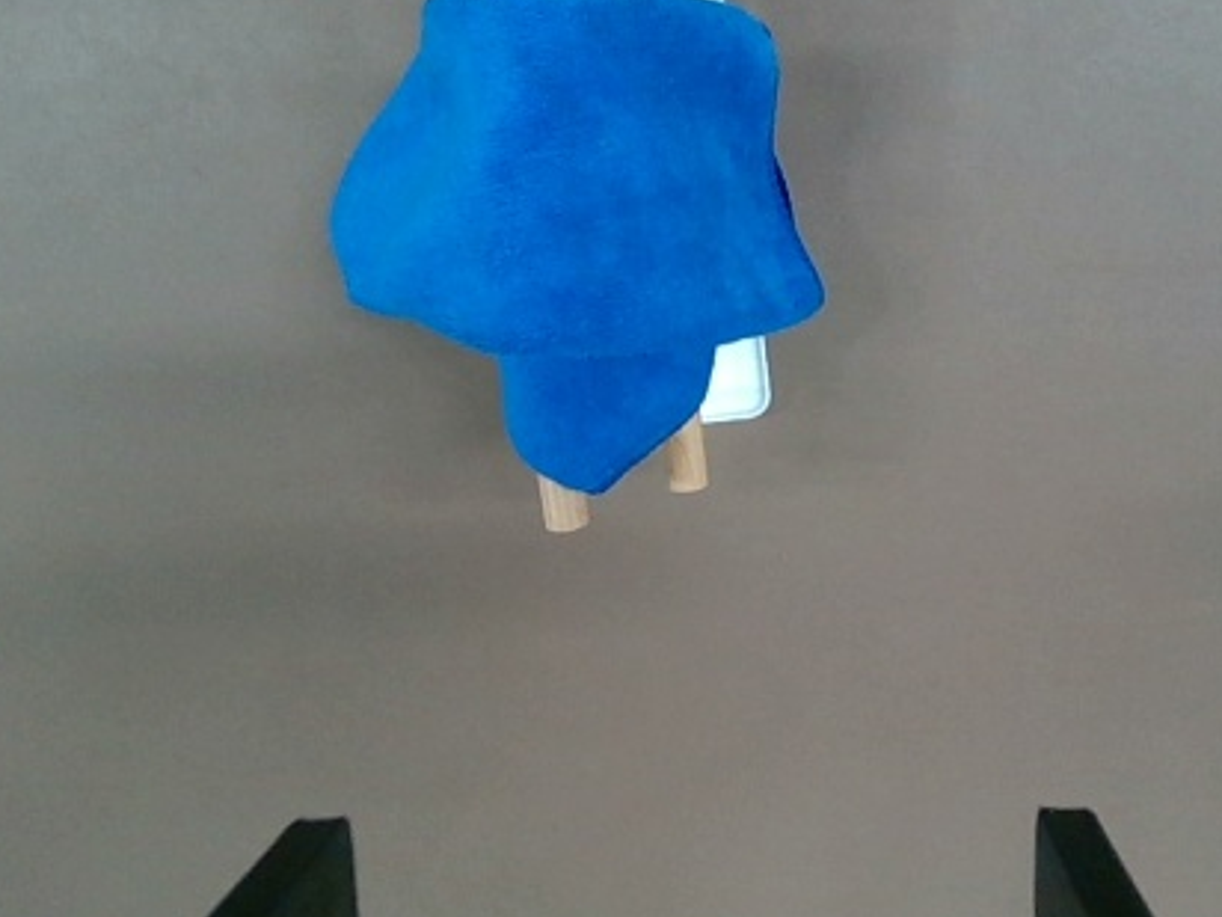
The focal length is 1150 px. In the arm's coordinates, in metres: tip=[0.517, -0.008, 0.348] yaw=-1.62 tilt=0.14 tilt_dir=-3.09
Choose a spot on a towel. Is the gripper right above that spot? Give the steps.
Towel: pixel (565, 200)
Going straight down, the gripper lands at: (739, 359)
Error right in the picture ≈ -0.050 m
Error up in the picture ≈ 0.079 m
Picture right, in the arm's axes = (cos(yaw), sin(yaw)) = (cos(-1.62), sin(-1.62)) = (-0.049, -0.999)
Picture up, in the arm's axes = (-sin(yaw), cos(yaw)) = (0.999, -0.049)
Move = error right × picture right + error up × picture up = -0.050 × (-0.049, -0.999) + 0.079 × (0.999, -0.049) = (0.081, 0.046) m
Goal = tip + move = (0.517, -0.008) + (0.081, 0.046) = (0.598, 0.038) m
Distance to move = √(0.081² + 0.046²) = 0.093 m
Lined up (within 0.02 m)? 0.093 ≥ 0.02, so no
